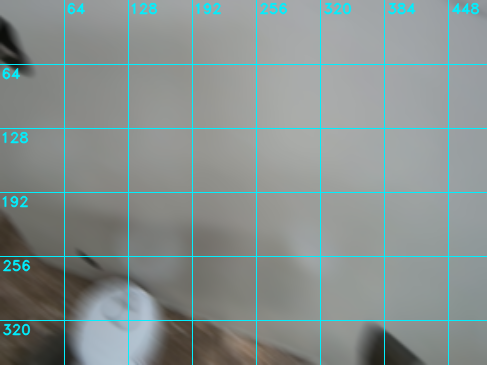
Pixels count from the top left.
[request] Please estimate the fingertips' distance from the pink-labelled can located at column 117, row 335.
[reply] 20.7 centimetres.
